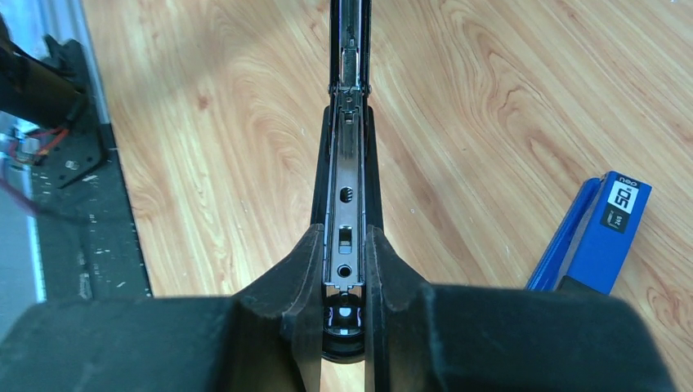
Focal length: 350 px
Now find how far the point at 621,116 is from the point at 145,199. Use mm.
428
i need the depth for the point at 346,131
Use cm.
16.1
